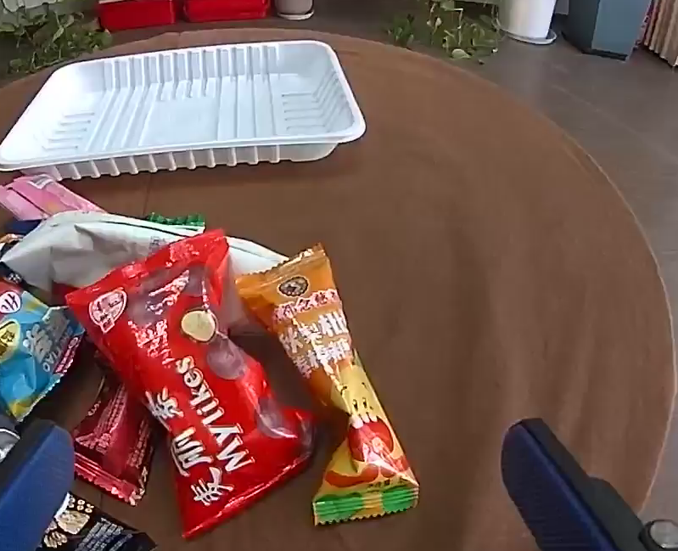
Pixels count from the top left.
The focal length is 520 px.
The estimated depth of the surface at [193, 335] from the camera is 20 centimeters.
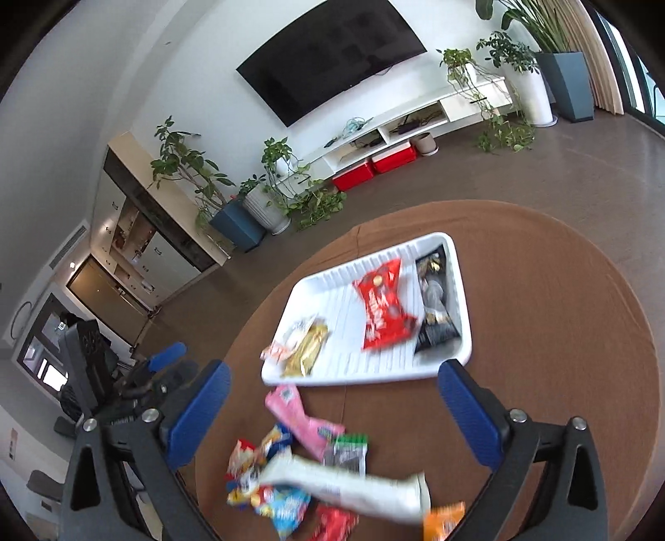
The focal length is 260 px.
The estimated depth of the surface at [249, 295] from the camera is 198 centimeters.
